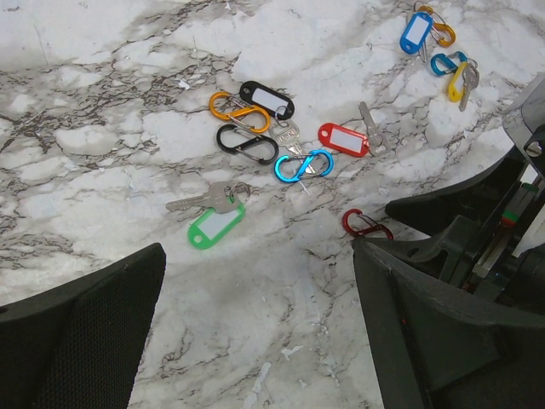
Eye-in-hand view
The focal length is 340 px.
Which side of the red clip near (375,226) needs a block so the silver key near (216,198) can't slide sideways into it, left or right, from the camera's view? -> Left
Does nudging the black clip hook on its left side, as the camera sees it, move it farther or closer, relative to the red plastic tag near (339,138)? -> Closer
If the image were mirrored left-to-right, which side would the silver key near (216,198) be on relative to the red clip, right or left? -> Right
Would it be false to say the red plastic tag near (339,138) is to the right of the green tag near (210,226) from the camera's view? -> No
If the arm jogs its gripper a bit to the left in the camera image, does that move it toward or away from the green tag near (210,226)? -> Toward
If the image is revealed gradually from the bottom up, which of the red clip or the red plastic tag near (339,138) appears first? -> The red clip
